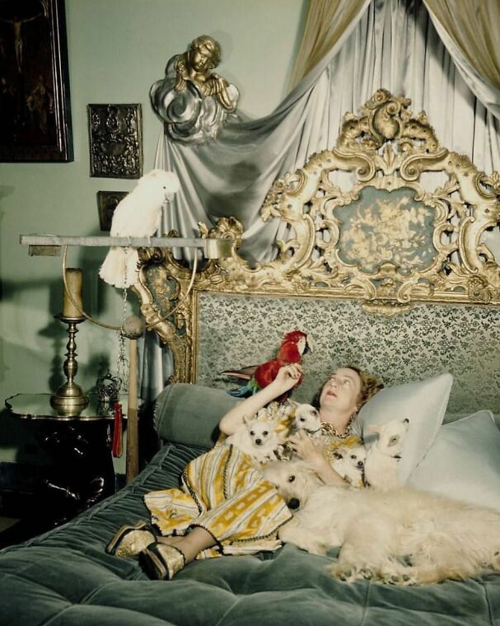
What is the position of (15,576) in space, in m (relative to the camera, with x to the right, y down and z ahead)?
(-0.59, 0.67, 1.79)

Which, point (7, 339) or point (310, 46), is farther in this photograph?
point (7, 339)

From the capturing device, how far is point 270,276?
10.7ft

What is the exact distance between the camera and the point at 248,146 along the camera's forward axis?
3.23 metres

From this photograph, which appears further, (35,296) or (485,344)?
(35,296)

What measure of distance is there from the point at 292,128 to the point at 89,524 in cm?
190

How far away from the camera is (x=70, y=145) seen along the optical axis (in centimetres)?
362

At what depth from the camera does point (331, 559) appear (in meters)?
2.01

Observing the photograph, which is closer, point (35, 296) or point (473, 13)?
point (473, 13)

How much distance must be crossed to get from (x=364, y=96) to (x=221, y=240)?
100 centimetres

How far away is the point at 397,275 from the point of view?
313 cm

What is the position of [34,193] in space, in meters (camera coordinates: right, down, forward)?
(-1.12, -0.62, 3.73)

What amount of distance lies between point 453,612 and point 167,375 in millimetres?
2035

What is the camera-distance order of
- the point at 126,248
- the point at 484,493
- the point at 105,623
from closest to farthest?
the point at 105,623 < the point at 484,493 < the point at 126,248

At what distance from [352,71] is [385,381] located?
4.58 ft

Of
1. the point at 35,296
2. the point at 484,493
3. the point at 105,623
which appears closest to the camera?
the point at 105,623

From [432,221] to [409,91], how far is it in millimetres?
588

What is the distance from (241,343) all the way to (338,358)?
1.47ft

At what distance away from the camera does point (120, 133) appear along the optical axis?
11.5 feet

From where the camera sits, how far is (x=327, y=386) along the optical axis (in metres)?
2.76

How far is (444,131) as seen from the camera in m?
3.12

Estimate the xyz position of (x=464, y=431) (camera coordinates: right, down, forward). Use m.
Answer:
(0.79, 0.44, 2.60)

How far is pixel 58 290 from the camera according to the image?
3.78m
